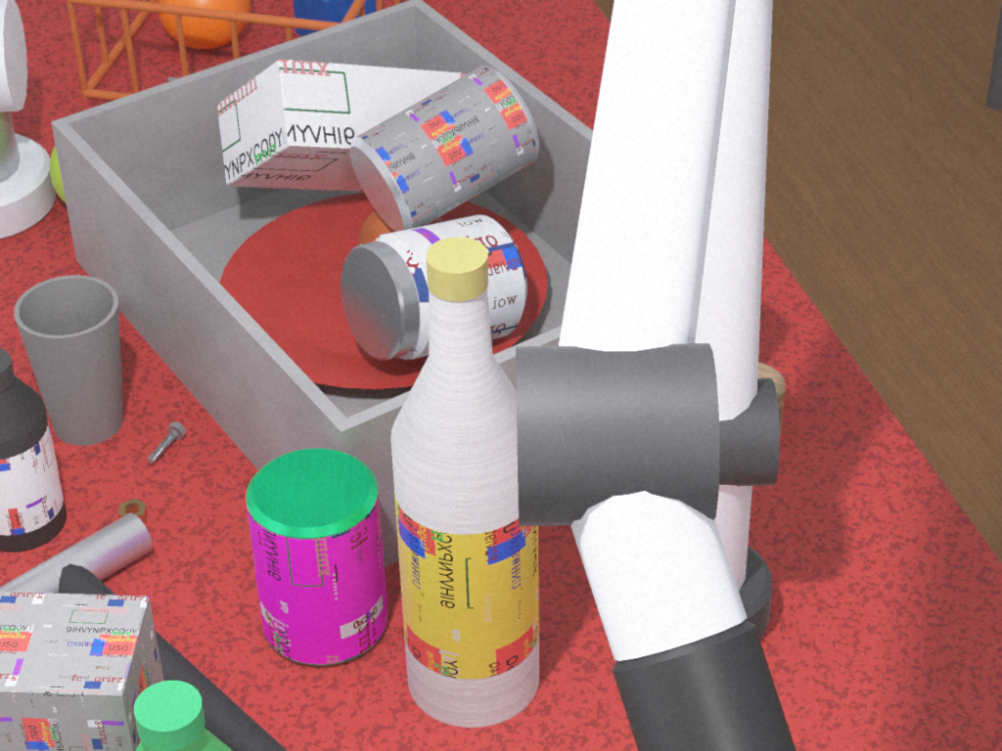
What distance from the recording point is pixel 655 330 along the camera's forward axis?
68.2 cm

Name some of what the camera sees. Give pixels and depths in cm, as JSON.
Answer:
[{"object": "cup", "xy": [75, 359], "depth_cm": 130.9}, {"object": "can", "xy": [444, 149], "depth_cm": 137.0}]

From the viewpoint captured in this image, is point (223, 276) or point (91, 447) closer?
point (91, 447)

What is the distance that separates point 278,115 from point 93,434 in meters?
0.25

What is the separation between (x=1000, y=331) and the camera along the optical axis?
257.4cm

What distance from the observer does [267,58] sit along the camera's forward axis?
151.1 centimetres

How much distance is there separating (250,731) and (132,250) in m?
0.40

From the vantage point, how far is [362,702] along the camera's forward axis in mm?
1187

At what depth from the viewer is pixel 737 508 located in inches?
45.46

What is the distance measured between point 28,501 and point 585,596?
1.124ft

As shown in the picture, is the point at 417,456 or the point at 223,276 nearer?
the point at 417,456

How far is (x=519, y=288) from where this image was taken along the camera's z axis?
4.501 ft

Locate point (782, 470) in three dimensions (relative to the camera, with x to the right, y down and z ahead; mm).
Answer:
(180, 61, 1332)

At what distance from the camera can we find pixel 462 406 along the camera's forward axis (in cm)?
104.2

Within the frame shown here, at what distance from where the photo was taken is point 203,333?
1335 millimetres

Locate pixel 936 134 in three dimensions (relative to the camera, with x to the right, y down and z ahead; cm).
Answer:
(61.1, -33.8, 292.0)

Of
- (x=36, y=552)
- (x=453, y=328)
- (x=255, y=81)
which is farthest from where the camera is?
(x=255, y=81)

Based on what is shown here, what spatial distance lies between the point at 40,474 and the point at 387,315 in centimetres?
24.2
